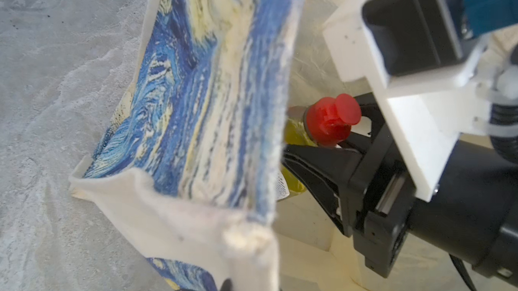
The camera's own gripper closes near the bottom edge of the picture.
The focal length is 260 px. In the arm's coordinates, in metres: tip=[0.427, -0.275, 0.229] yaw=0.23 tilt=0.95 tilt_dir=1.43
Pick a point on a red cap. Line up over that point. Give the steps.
Red cap: pixel (331, 121)
Where the gripper would land: (162, 267)
Gap right in the image ~ 0.069 m
Gap up in the image ~ 0.089 m
Image right, in the arm's axes = (cos(yaw), sin(yaw)) = (cos(0.23), sin(0.23)) = (0.974, 0.228)
Image up, in the arm's axes = (-sin(yaw), cos(yaw)) = (-0.228, 0.974)
Move = gap right * image right + gap up * image up = 0.069 * (0.974, 0.228) + 0.089 * (-0.228, 0.974) = (0.047, 0.102) m
Goal = tip + move = (0.427, -0.275) + (0.047, 0.102) = (0.474, -0.173) m
Length of the move = sqrt(0.047**2 + 0.102**2) = 0.112 m
Lined up before moving (within 0.02 m)? 0.112 >= 0.02, so no
